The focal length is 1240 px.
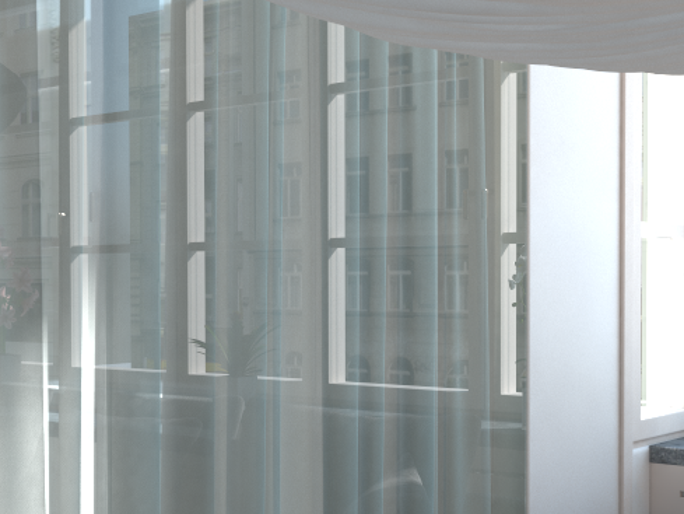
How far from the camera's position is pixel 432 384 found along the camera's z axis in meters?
2.43

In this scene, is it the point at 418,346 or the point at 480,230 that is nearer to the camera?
the point at 418,346

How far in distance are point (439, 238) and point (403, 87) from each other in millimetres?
308

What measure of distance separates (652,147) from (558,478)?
34137 millimetres

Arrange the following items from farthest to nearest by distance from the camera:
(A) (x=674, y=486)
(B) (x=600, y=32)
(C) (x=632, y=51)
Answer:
(A) (x=674, y=486) → (C) (x=632, y=51) → (B) (x=600, y=32)

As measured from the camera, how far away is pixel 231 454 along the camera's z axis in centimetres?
197

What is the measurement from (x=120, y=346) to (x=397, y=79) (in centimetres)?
84

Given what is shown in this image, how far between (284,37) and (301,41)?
44mm

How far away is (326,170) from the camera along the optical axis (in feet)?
7.13

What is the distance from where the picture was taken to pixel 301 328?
211 cm

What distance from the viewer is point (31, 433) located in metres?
1.66

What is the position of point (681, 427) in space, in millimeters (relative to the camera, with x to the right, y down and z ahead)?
(923, 464, 3361)

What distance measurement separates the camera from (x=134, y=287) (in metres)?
1.82

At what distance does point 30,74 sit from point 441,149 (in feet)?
3.28

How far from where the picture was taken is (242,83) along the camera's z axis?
201 cm

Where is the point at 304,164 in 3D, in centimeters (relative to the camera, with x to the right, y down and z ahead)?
(-6, -16, 213)

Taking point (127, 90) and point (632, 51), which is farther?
point (127, 90)

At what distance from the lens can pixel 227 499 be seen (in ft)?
6.44

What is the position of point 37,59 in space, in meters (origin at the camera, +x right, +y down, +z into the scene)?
(-0.41, -0.27, 1.68)

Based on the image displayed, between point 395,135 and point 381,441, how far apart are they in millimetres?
574

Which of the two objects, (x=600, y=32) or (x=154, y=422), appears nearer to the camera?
(x=600, y=32)

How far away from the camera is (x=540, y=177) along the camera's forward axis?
109 inches

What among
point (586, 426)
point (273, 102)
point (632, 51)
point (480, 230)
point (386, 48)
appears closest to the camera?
point (632, 51)
